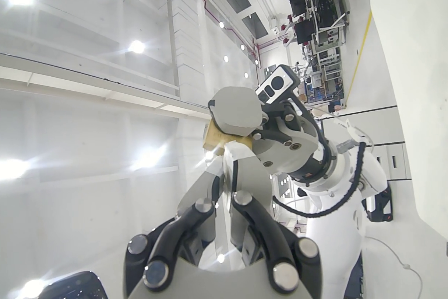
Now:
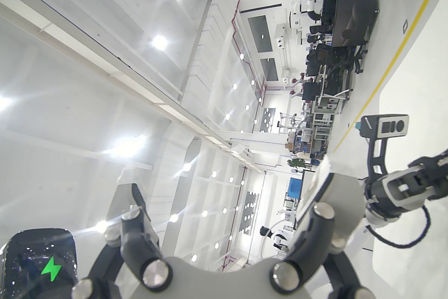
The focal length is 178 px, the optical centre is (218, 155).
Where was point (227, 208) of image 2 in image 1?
hidden
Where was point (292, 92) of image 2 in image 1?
[285, 40]
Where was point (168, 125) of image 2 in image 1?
[177, 123]
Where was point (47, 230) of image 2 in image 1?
[73, 277]
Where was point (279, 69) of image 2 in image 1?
[265, 21]
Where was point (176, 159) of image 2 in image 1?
[197, 152]
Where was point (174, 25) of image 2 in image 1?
[144, 23]
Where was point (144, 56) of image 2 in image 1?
[127, 66]
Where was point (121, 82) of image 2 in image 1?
[117, 101]
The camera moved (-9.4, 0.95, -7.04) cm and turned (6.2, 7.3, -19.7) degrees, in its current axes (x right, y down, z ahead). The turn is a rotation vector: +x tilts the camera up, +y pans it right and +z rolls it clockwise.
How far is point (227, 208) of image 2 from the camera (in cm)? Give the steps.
Match in image 1: hidden, so can't triangulate
Depth ≈ 626.5 cm
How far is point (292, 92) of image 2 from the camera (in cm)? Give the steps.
Match in image 1: (285, 40)
Lens distortion: small
Corrected for the turn = (285, 40) rotated by (-6.2, -7.3, 19.7) degrees = (286, 92)
Shift in x = 286 - 292 = -6 px, too small to triangulate
Depth ≈ 572.1 cm
